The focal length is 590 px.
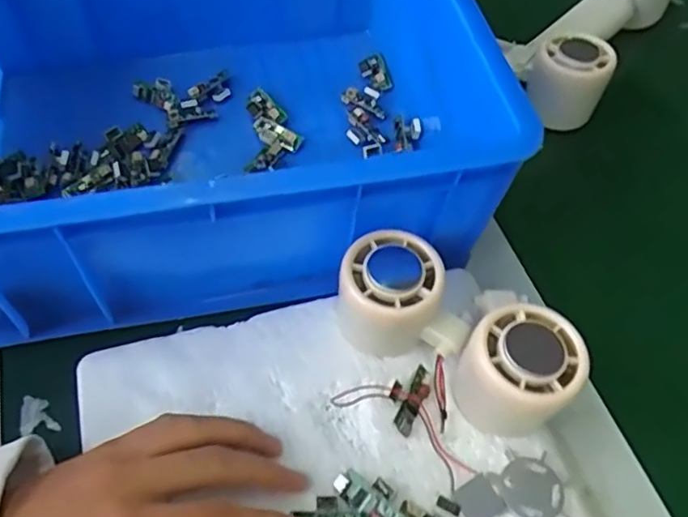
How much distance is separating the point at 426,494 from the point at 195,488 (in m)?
0.119

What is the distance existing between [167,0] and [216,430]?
0.302 m

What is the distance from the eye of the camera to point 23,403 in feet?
1.079

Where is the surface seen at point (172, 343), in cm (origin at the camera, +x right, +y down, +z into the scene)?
(-10.4, 5.2, 35.1)

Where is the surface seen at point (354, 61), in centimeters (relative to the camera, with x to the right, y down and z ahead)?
(0.7, -15.7, 47.5)

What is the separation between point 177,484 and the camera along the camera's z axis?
26.6 centimetres

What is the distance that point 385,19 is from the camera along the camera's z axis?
0.472 meters

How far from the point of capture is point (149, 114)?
44.9 cm

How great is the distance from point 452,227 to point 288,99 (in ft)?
0.608

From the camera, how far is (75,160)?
1.342 ft

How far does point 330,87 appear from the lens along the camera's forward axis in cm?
46.4

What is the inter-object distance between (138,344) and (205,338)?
0.040m

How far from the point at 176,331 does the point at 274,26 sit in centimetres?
26.0

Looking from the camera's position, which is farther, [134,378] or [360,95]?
[360,95]

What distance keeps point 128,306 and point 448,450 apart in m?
0.205

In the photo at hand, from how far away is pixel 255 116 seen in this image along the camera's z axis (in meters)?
0.443

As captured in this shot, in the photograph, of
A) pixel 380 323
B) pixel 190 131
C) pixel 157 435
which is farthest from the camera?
pixel 190 131

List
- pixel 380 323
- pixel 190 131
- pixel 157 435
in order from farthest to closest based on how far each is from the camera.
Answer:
pixel 190 131
pixel 380 323
pixel 157 435

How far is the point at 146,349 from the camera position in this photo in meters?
0.347

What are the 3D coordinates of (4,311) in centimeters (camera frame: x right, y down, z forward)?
(-19.4, 3.0, 32.1)

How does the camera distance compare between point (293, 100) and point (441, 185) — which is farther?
point (293, 100)

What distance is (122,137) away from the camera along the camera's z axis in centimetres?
41.3

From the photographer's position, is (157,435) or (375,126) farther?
(375,126)
